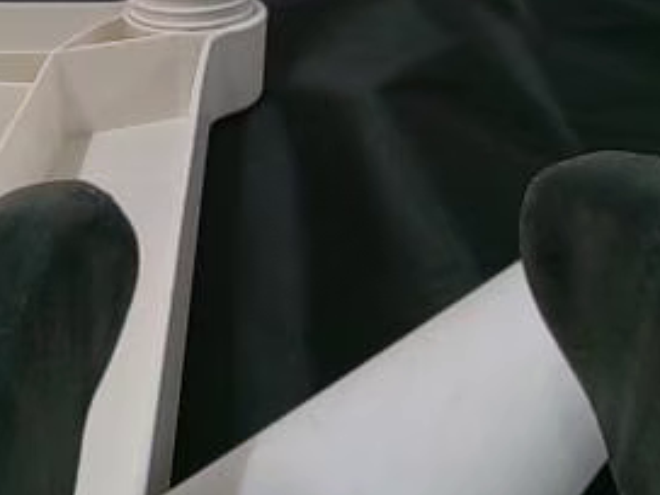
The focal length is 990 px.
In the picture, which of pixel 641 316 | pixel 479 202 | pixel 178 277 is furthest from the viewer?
pixel 479 202

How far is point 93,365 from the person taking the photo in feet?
0.30

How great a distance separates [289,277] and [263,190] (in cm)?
5.1

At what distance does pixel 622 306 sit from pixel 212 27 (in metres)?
0.28

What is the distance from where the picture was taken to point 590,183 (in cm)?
9.3

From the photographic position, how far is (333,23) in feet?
1.48

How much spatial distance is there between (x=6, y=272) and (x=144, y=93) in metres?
0.28

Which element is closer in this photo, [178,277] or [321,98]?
[178,277]

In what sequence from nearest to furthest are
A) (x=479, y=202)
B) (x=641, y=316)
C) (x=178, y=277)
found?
1. (x=641, y=316)
2. (x=178, y=277)
3. (x=479, y=202)

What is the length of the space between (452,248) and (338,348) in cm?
5.8

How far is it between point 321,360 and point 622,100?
0.21m

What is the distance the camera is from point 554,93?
38.5 centimetres

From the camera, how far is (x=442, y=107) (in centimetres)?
36.4

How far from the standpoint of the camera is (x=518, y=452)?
14.1cm

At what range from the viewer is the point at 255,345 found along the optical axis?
23.0 centimetres

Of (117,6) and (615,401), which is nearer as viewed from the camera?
(615,401)

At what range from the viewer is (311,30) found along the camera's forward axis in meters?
0.44

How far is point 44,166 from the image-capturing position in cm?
30.7

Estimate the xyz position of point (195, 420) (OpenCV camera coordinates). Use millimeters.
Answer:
(-28, 35, 209)

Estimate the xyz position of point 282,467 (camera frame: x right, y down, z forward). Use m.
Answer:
(-0.007, 0.029, 0.139)

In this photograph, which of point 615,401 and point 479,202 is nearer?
point 615,401

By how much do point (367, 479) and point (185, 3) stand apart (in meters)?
0.25

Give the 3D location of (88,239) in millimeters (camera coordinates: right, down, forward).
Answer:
(-22, -1, 88)
